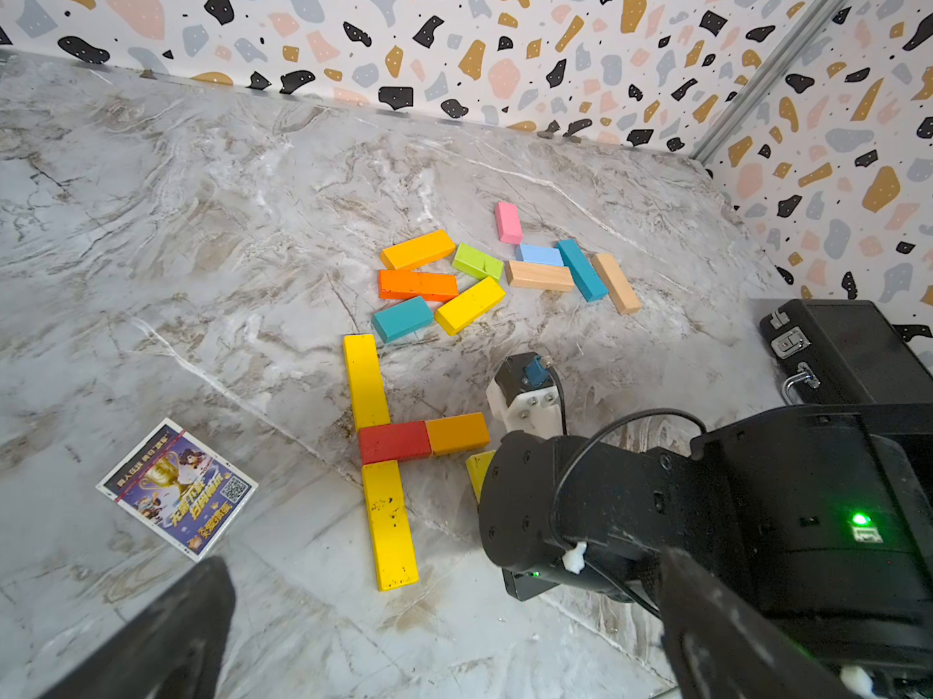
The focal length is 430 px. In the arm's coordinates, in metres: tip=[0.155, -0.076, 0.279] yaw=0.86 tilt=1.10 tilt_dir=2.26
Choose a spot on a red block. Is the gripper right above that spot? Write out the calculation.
Red block: pixel (397, 440)
Where the gripper would land: (327, 626)
Offset right in the image ≈ 0.040 m
Offset up in the image ≈ 0.128 m
Image right, in the arm's axes = (cos(yaw), sin(yaw)) = (cos(0.86), sin(0.86)) = (0.652, 0.758)
Image up, in the arm's axes = (-sin(yaw), cos(yaw)) = (-0.758, 0.652)
Move = offset right * image right + offset up * image up = 0.040 * (0.652, 0.758) + 0.128 * (-0.758, 0.652) = (-0.071, 0.114) m
New position = tip + move = (0.155, -0.076) + (-0.071, 0.114) = (0.084, 0.038) m
Length of the move = sqrt((-0.071)^2 + 0.114^2) = 0.134 m
Lined up (within 0.02 m)? 0.134 >= 0.02, so no
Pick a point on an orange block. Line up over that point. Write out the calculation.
Orange block: pixel (401, 283)
Where the gripper would land: (327, 626)
Offset right in the image ≈ 0.035 m
Offset up in the image ≈ 0.294 m
Image right, in the arm's axes = (cos(yaw), sin(yaw)) = (cos(0.86), sin(0.86)) = (0.652, 0.758)
Image up, in the arm's axes = (-sin(yaw), cos(yaw)) = (-0.758, 0.652)
Move = offset right * image right + offset up * image up = 0.035 * (0.652, 0.758) + 0.294 * (-0.758, 0.652) = (-0.200, 0.218) m
New position = tip + move = (0.155, -0.076) + (-0.200, 0.218) = (-0.045, 0.142) m
Length of the move = sqrt((-0.200)^2 + 0.218^2) = 0.296 m
Lined up to begin with (within 0.02 m)? 0.296 >= 0.02, so no
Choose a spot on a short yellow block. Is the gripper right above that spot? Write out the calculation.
Short yellow block: pixel (482, 296)
Where the gripper would land: (327, 626)
Offset right in the image ≈ 0.129 m
Offset up in the image ≈ 0.297 m
Image right, in the arm's axes = (cos(yaw), sin(yaw)) = (cos(0.86), sin(0.86)) = (0.652, 0.758)
Image up, in the arm's axes = (-sin(yaw), cos(yaw)) = (-0.758, 0.652)
Move = offset right * image right + offset up * image up = 0.129 * (0.652, 0.758) + 0.297 * (-0.758, 0.652) = (-0.141, 0.291) m
New position = tip + move = (0.155, -0.076) + (-0.141, 0.291) = (0.014, 0.215) m
Length of the move = sqrt((-0.141)^2 + 0.291^2) = 0.323 m
Lined up (within 0.02 m)? 0.323 >= 0.02, so no
